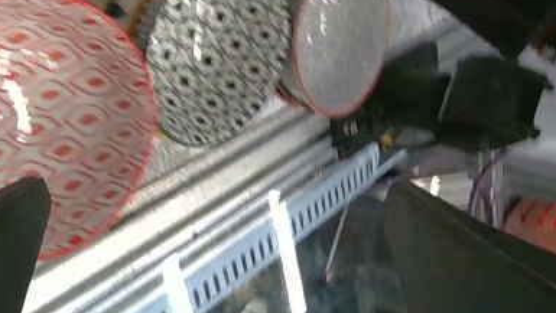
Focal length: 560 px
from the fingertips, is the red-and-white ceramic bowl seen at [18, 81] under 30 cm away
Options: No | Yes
Yes
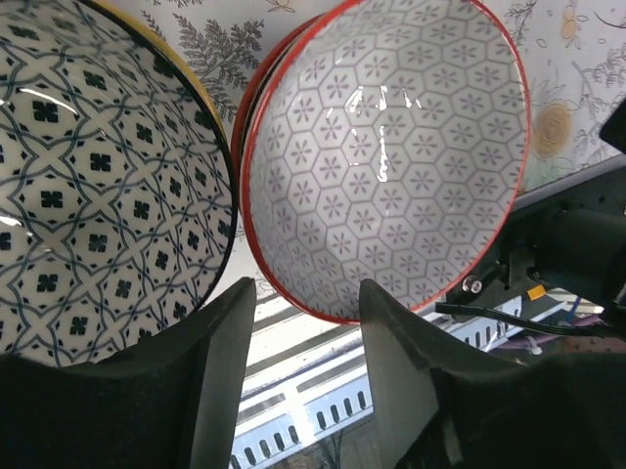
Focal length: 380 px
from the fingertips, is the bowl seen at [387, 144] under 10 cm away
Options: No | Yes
Yes
